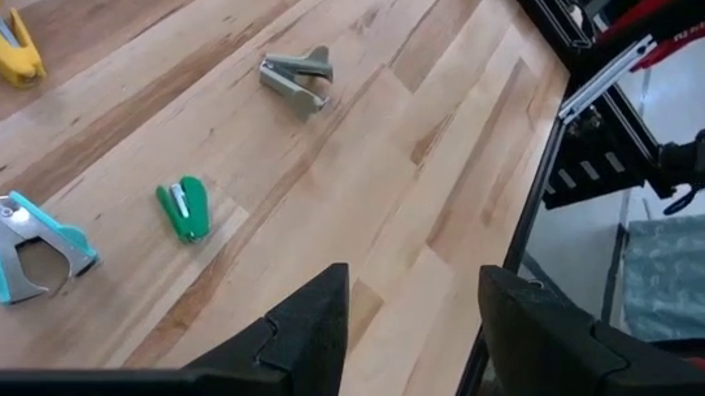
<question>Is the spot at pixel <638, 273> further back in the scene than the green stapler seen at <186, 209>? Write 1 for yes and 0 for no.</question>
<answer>1</answer>
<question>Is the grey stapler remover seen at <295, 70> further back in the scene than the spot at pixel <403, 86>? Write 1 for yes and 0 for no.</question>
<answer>0</answer>
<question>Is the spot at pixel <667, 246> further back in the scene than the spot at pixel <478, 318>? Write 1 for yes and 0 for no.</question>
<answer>1</answer>
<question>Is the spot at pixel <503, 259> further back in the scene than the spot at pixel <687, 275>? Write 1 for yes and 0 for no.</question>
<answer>0</answer>
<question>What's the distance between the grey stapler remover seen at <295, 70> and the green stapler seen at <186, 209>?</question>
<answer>0.141 meters</answer>
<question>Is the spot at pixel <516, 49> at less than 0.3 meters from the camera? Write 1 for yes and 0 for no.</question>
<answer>0</answer>
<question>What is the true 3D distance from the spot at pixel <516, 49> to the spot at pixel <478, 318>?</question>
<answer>0.385 meters</answer>
